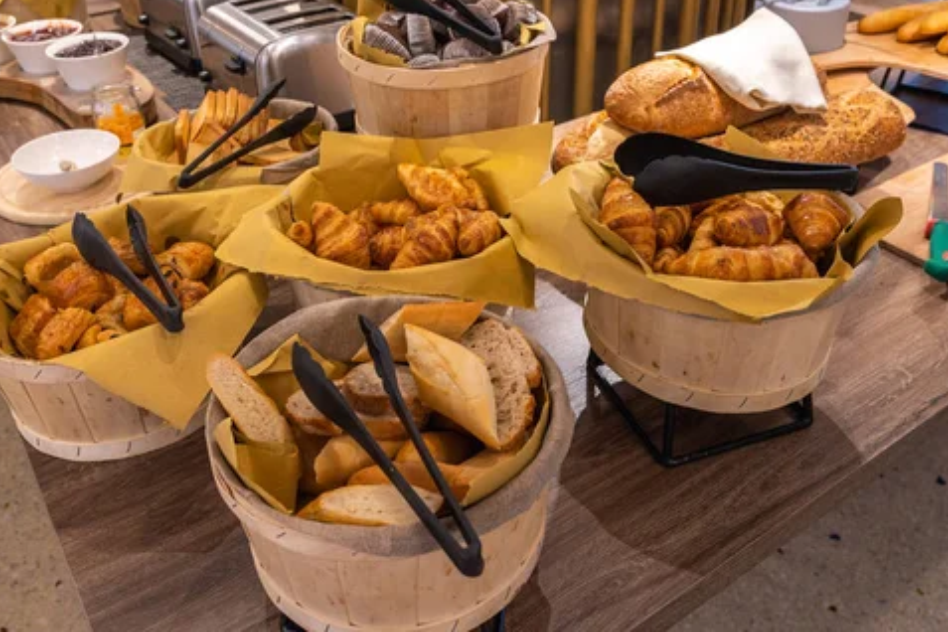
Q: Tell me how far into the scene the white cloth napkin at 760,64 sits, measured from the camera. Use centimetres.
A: 160.4 cm
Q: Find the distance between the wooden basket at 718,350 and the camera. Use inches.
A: 43.6 in
